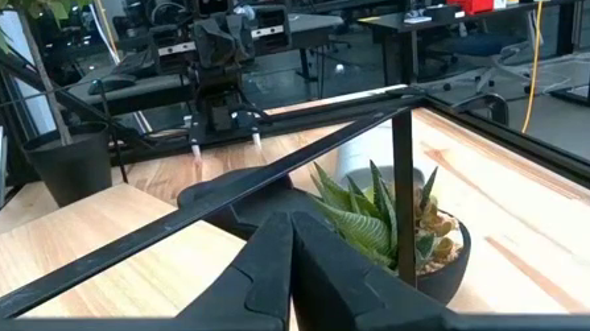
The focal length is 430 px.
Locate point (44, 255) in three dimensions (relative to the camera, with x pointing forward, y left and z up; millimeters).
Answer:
(389, 241, -87)

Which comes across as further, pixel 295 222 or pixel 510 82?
pixel 510 82

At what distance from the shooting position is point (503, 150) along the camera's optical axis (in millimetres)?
592

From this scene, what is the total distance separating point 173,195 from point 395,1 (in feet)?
11.157

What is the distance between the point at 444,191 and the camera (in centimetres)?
51.3

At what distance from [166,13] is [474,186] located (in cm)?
45.0

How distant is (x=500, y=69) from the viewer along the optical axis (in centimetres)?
403.8

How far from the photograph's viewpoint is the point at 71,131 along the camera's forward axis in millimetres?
633

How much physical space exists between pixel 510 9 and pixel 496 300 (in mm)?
2651

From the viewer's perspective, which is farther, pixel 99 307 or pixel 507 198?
pixel 507 198

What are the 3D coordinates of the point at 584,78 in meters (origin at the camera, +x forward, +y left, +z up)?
(3.818, -2.420, 0.739)

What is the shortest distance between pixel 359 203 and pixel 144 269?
0.628 ft

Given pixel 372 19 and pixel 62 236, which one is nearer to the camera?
pixel 62 236

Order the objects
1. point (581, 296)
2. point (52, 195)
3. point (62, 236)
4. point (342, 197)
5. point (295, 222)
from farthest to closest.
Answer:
point (52, 195), point (62, 236), point (581, 296), point (342, 197), point (295, 222)

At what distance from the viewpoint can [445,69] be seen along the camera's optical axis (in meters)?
4.007

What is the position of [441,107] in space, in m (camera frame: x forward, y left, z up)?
(0.761, -0.249, 0.101)

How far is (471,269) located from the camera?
38.1 centimetres

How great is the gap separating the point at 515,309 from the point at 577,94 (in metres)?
3.909

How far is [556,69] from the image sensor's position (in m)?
4.179

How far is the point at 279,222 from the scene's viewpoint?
0.096 meters

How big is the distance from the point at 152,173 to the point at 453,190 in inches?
17.76

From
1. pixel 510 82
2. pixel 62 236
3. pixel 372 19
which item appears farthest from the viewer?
pixel 510 82

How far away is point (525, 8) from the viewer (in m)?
2.592
